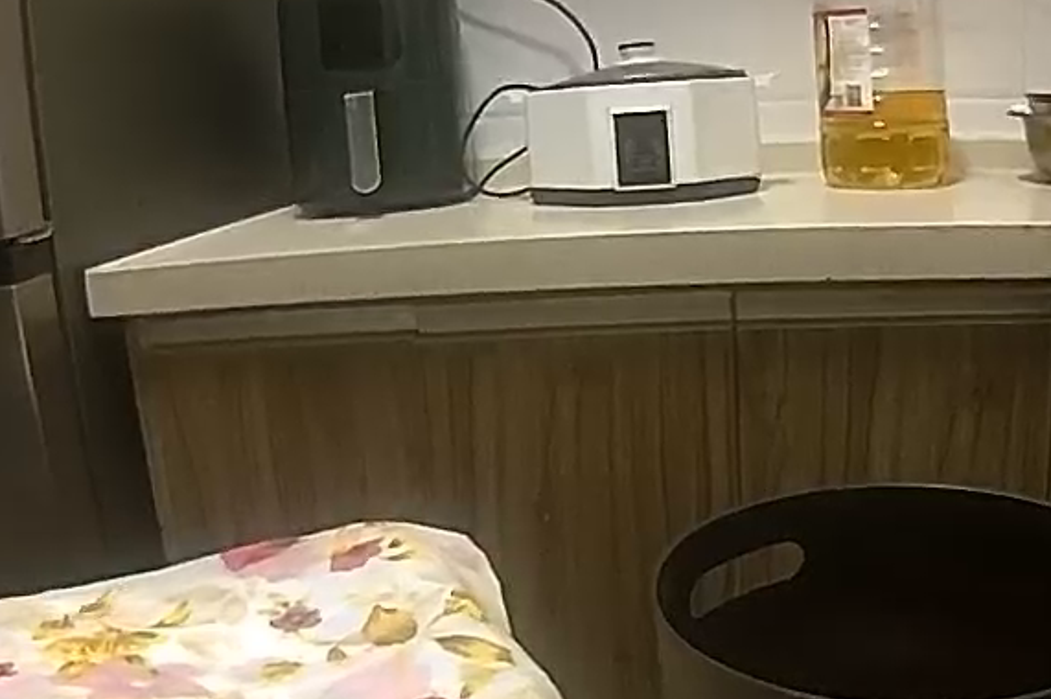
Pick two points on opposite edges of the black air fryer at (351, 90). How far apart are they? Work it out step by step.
Actual size ≈ 21.6 cm
Opposite edges: (286, 96), (460, 82)
Apparent size = √((460 - 286)² + (96 - 82)²) = 175 px
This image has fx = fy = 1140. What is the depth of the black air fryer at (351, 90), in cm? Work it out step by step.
Distance = focal length · actual size / apparent size = 1140 · 21.6 / 175 = 140.7 cm
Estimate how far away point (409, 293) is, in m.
1.039
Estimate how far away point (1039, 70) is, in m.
1.374
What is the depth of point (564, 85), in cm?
122.3
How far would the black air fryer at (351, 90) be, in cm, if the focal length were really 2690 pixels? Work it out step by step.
Distance = focal length · actual size / apparent size = 2690 · 21.6 / 175 = 332.0 cm
